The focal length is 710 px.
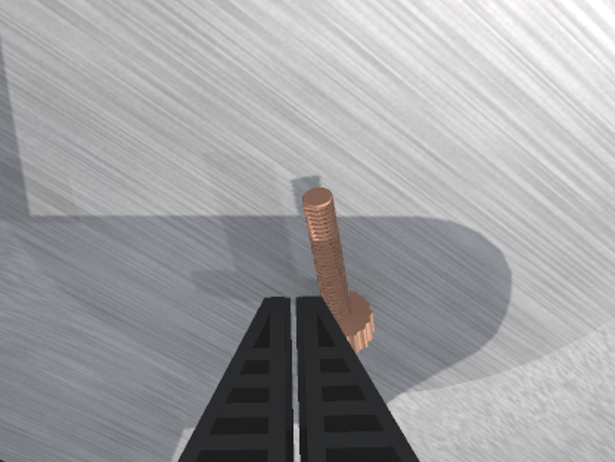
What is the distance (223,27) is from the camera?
11.7 cm

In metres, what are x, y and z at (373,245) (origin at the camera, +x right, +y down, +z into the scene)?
(0.014, 0.003, 0.149)

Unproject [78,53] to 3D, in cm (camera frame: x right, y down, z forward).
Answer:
(-4.0, -3.1, 12.1)

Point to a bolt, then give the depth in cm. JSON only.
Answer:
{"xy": [334, 269], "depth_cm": 14.0}

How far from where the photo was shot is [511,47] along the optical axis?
0.119 metres

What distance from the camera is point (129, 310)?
164 millimetres

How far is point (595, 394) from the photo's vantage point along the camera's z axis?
0.570 ft

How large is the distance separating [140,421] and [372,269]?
76 mm

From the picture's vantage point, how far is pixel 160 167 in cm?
13.7

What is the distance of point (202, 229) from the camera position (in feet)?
0.482

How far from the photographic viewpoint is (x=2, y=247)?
5.90 inches

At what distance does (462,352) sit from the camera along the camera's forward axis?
17.1 centimetres

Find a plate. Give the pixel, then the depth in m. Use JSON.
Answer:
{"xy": [251, 56], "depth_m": 0.121}
